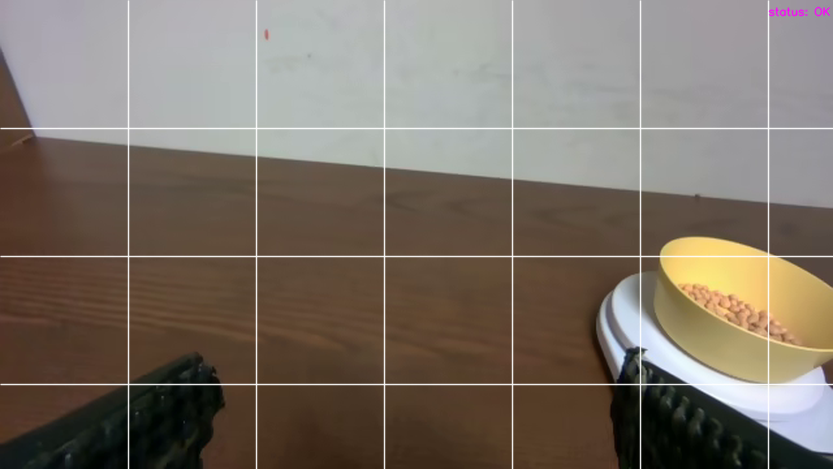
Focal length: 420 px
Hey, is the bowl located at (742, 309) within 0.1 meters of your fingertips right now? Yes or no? No.
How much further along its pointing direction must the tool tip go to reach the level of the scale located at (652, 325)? 0.18 meters.
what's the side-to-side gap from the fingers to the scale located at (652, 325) 0.17 meters to the right.
